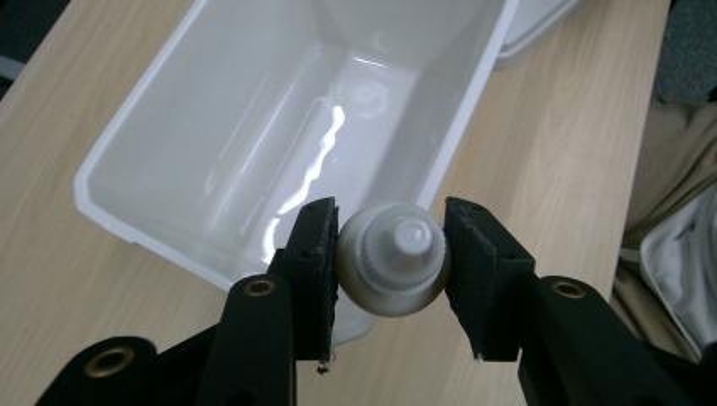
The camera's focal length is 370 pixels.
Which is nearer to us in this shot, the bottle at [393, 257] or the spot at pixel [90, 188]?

bottle at [393, 257]

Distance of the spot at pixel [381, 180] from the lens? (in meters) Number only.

0.317

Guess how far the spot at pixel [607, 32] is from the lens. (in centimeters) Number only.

33.9

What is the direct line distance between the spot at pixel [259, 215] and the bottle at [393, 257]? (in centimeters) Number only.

25.4

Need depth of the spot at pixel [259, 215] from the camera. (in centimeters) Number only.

31.8

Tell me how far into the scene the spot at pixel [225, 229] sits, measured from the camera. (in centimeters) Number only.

31.6

